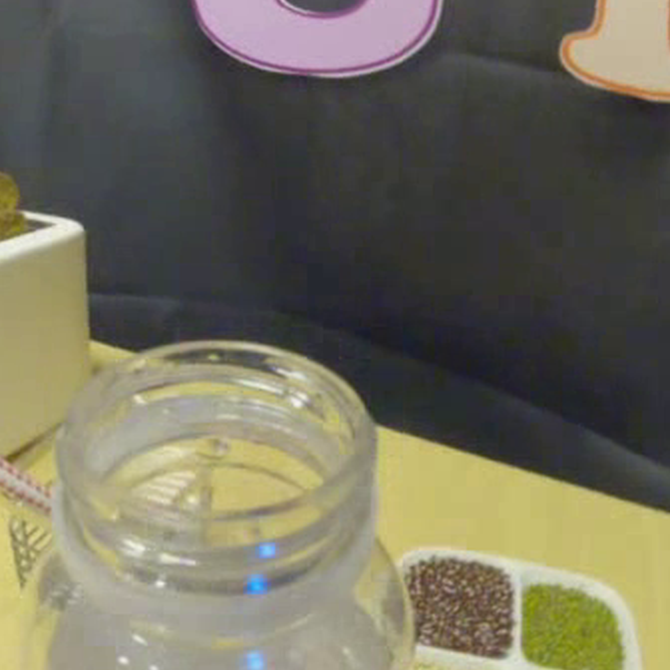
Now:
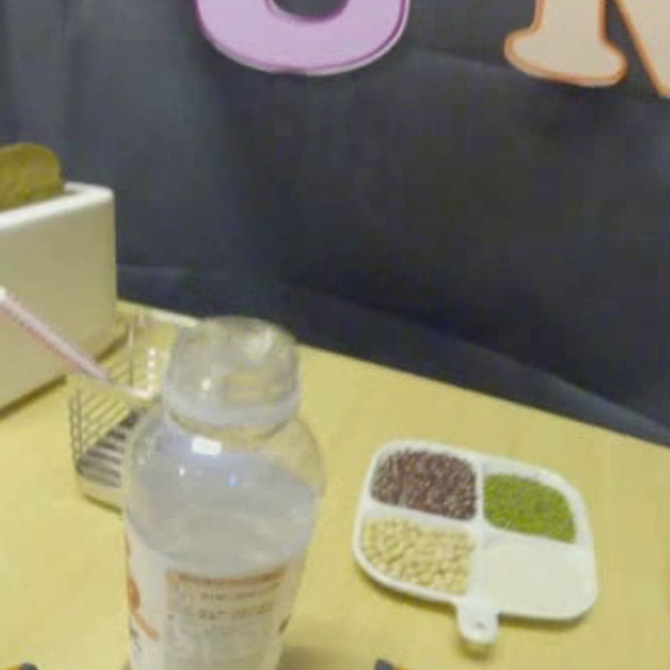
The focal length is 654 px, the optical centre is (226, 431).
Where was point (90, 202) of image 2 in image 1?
[52, 239]
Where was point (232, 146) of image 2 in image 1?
[233, 159]
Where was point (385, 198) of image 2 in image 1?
[407, 224]
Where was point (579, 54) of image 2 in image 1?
[645, 63]
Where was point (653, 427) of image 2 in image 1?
out of view
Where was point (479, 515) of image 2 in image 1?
[516, 648]
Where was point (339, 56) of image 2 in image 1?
[359, 57]
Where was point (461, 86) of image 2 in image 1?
[501, 95]
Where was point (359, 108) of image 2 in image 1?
[381, 118]
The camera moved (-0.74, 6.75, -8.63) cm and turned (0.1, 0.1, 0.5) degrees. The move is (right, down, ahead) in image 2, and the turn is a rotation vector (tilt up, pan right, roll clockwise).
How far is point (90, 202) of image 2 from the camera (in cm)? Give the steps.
Match in image 1: (52, 239)
Lens distortion: too large to triangulate
Depth ≈ 49.5 cm
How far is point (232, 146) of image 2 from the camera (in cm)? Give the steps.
Match in image 1: (233, 159)
Lens distortion: too large to triangulate
Depth ≈ 70.2 cm
